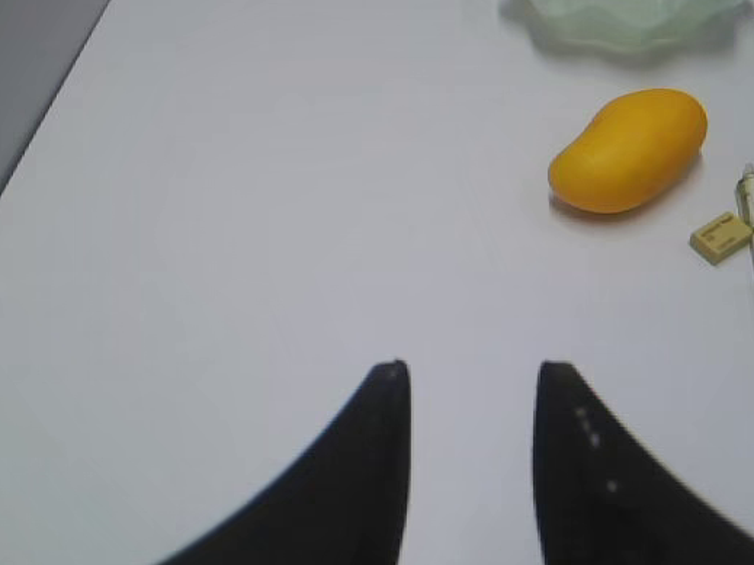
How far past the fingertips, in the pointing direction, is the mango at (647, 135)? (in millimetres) 327 mm
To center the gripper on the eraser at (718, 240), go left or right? right
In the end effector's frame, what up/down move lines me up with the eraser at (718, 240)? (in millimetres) down: 91 mm
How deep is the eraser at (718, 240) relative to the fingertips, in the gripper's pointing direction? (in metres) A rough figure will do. 0.30 m
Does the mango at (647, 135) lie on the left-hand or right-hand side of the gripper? right
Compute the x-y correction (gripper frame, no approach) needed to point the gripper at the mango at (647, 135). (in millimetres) right: 113 mm, then down: 34 mm
